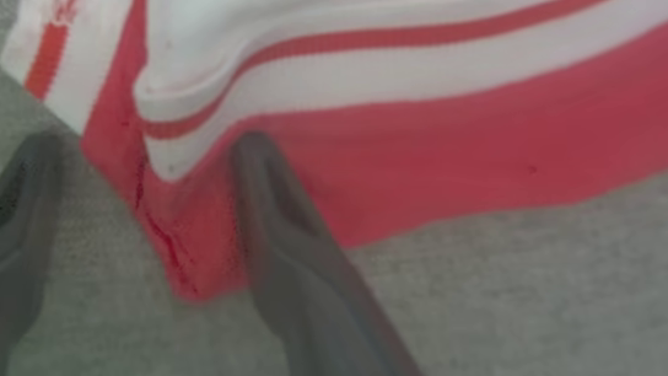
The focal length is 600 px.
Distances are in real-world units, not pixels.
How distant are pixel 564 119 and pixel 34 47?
9.1 cm

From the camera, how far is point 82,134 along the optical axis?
0.088 meters

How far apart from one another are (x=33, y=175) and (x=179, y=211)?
25mm

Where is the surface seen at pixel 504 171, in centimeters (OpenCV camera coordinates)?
(2.9, -0.4, 11.7)

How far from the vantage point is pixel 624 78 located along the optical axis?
0.395 feet

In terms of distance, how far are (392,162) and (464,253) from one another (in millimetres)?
22

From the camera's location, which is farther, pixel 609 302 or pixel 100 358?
pixel 609 302

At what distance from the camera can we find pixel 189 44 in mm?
91

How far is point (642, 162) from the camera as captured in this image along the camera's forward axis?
0.127 metres

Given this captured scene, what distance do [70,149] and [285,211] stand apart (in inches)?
1.37

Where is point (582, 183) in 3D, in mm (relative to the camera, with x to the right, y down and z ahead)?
(43, -2, 123)

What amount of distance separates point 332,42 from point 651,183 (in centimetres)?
6.7

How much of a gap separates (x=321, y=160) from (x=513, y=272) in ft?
0.139

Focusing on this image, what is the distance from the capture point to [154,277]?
9.8 cm

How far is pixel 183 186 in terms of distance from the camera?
3.74 inches

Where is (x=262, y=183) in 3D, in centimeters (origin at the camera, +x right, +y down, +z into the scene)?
(-1.0, -0.1, 9.0)

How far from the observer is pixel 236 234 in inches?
3.91

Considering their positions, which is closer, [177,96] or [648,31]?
[177,96]

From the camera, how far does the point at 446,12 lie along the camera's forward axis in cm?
10.7

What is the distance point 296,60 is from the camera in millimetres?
100
